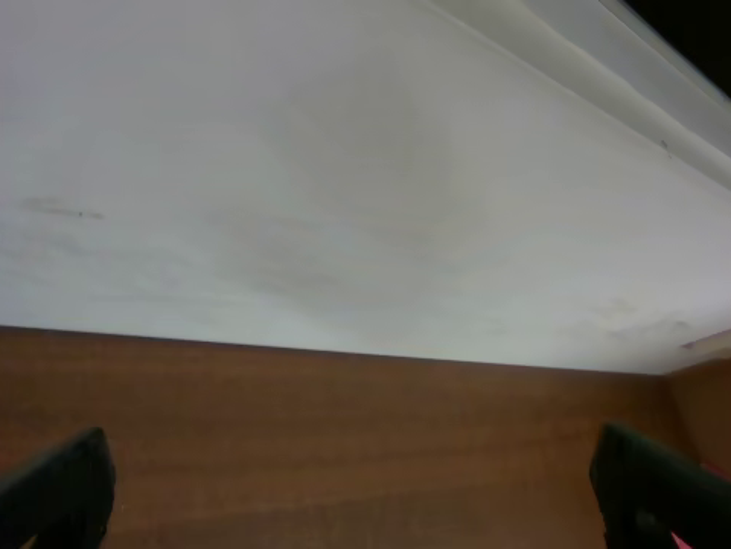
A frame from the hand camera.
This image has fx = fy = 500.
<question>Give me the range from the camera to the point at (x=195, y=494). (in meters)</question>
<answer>0.396</answer>
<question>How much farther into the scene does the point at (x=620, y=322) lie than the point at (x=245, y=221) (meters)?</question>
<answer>0.315</answer>
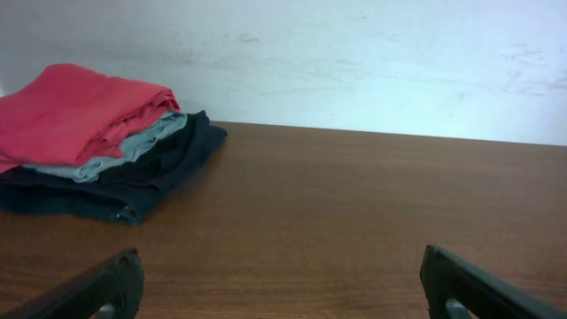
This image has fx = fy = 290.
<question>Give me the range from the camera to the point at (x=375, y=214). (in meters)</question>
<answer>0.393</answer>
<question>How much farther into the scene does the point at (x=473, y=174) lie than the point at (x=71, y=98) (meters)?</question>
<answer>0.128</answer>
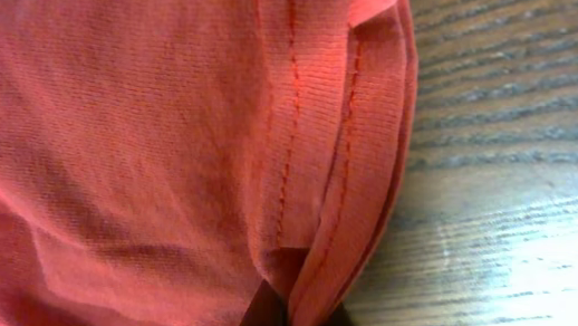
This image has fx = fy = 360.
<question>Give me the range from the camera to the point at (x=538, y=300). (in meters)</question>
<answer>0.083</answer>
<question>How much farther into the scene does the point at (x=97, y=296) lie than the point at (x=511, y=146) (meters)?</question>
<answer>0.021</answer>
